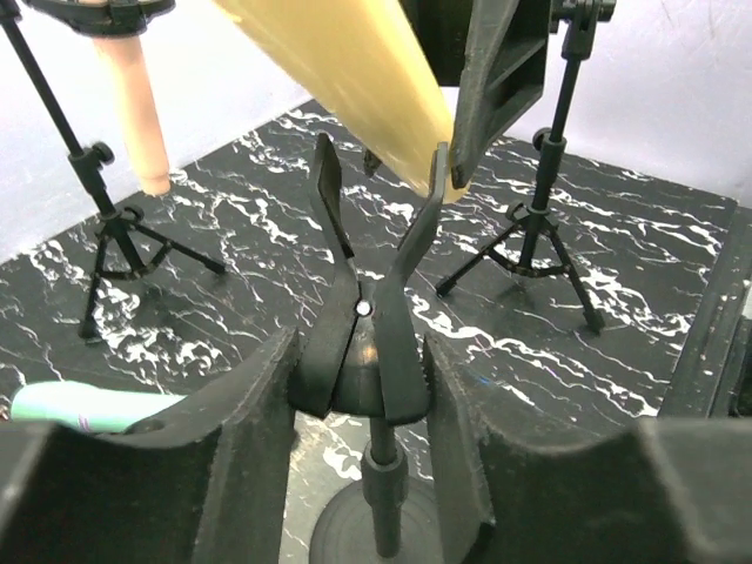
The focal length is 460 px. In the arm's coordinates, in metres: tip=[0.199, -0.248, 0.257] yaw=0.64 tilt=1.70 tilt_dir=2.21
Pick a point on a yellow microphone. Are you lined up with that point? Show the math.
Yellow microphone: at (354, 52)
Going straight down, the gripper lands at: (361, 341)
Error right in the image ≈ 0.001 m
Error up in the image ≈ 0.022 m
Image right, in the arm's axes = (cos(yaw), sin(yaw)) = (cos(0.64), sin(0.64)) = (0.802, 0.597)
Image up, in the arm's axes = (-sin(yaw), cos(yaw)) = (-0.597, 0.802)
Move = error right × image right + error up × image up = 0.001 × (0.802, 0.597) + 0.022 × (-0.597, 0.802) = (-0.012, 0.018) m
New position = tip + move = (0.199, -0.248) + (-0.012, 0.018) = (0.187, -0.230) m
Distance to move = √((-0.012)² + 0.018²) = 0.022 m
Lined up (within 0.02 m)? 0.022 ≥ 0.02, so no
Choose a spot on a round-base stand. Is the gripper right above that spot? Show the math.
Round-base stand: at (343, 539)
Going straight down, the gripper lands at: (361, 341)
Error right in the image ≈ -0.023 m
Error up in the image ≈ 0.017 m (measured parallel to the ground, though from here the point appears below the landing spot)
Image right, in the arm's axes = (cos(yaw), sin(yaw)) = (cos(0.64), sin(0.64)) = (0.802, 0.597)
Image up, in the arm's axes = (-sin(yaw), cos(yaw)) = (-0.597, 0.802)
Move = error right × image right + error up × image up = -0.023 × (0.802, 0.597) + 0.017 × (-0.597, 0.802) = (-0.029, 0.000) m
New position = tip + move = (0.199, -0.248) + (-0.029, 0.000) = (0.170, -0.248) m
Distance to move = √((-0.029)² + 0.000²) = 0.029 m
Lined up (within 0.02 m)? 0.029 ≥ 0.02, so no
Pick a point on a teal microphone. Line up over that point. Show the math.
Teal microphone: at (87, 408)
Going straight down, the gripper lands at: (361, 341)
Error right in the image ≈ -0.238 m
Error up in the image ≈ 0.109 m (measured parallel to the ground, though from here the point appears below the landing spot)
Image right, in the arm's axes = (cos(yaw), sin(yaw)) = (cos(0.64), sin(0.64)) = (0.802, 0.597)
Image up, in the arm's axes = (-sin(yaw), cos(yaw)) = (-0.597, 0.802)
Move = error right × image right + error up × image up = -0.238 × (0.802, 0.597) + 0.109 × (-0.597, 0.802) = (-0.256, -0.055) m
New position = tip + move = (0.199, -0.248) + (-0.256, -0.055) = (-0.057, -0.303) m
Distance to move = √((-0.256)² + (-0.055)²) = 0.262 m
Lined up to begin with (within 0.02 m)? 0.262 ≥ 0.02, so no
